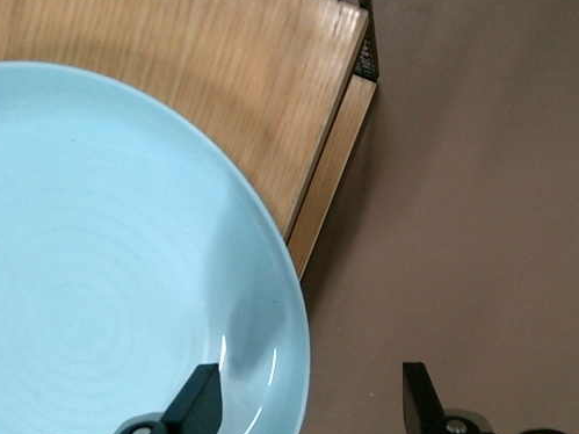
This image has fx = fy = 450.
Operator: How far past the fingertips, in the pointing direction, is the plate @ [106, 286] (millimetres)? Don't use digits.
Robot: ten millimetres
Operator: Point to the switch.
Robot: not in frame
